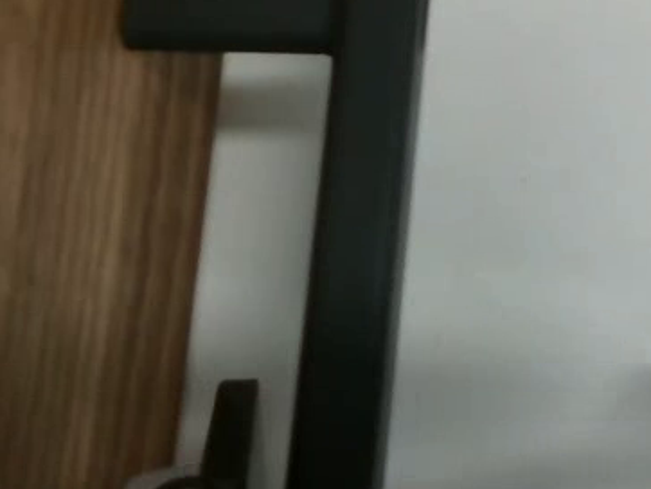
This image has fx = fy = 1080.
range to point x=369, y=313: 0.171 m
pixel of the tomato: not in this picture
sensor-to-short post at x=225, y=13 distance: 0.185 m
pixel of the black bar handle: x=356, y=205
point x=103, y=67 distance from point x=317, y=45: 0.037 m
